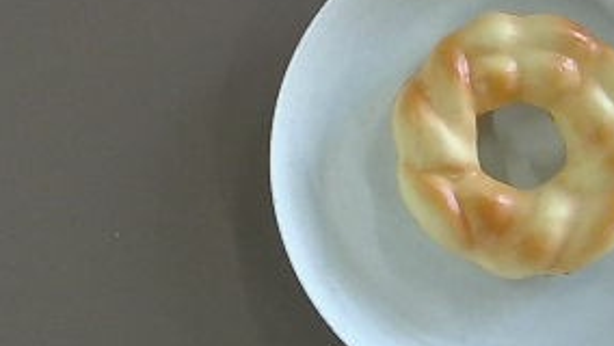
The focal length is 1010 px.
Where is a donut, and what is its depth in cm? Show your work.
Position in the image: (539, 61)
Endpoints: (455, 251), (598, 37)
Apparent span = √((598 − 455)² + (251 − 37)²) = 257 px
Physical span ≈ 10.3 cm
Depth = focal length × physical span / apparent span = 1010 × 10.3 / 257 = 40.5 cm
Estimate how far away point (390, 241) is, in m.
0.42
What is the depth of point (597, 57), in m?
0.40
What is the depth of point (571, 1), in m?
0.42
